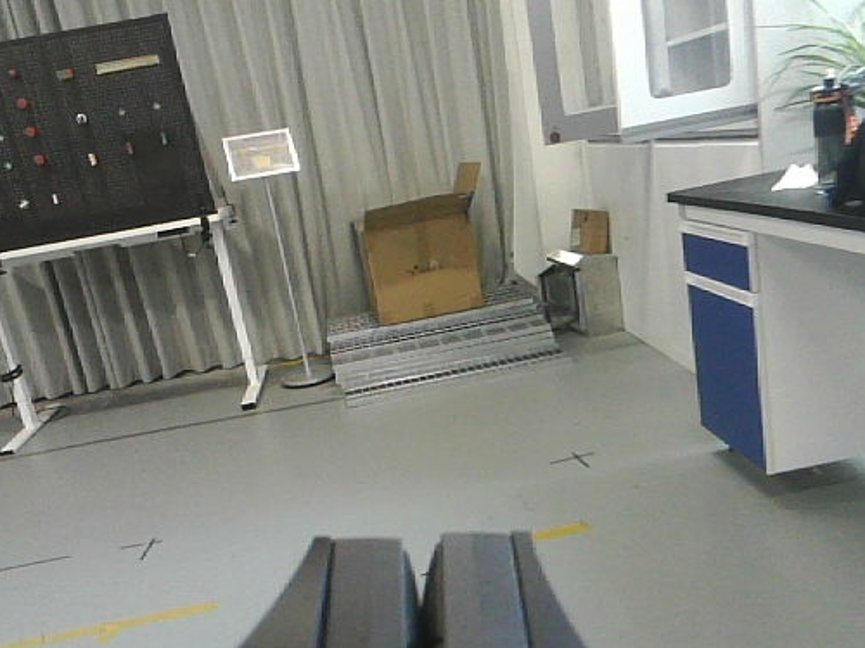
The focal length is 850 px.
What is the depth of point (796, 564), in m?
1.87
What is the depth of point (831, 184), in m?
1.70
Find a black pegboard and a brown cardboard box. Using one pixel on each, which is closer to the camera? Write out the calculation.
Black pegboard: pixel (68, 133), depth ~ 343.8 cm
Brown cardboard box: pixel (422, 246), depth ~ 382.2 cm
Compare the depths: 343.8 < 382.2
Closer to the camera: black pegboard
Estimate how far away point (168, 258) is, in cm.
423.6
